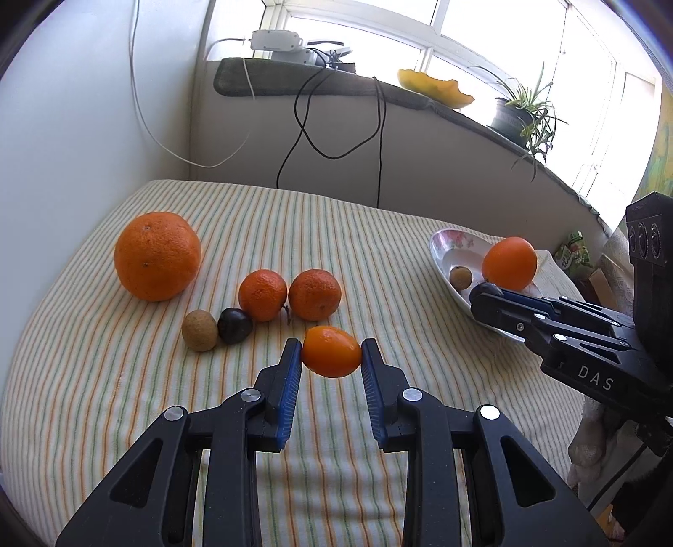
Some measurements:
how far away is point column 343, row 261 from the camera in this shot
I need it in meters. 0.250 m
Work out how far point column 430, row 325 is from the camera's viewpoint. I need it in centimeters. 21.4 cm
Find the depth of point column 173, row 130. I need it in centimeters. 33.4 cm
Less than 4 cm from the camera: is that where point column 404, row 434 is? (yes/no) No
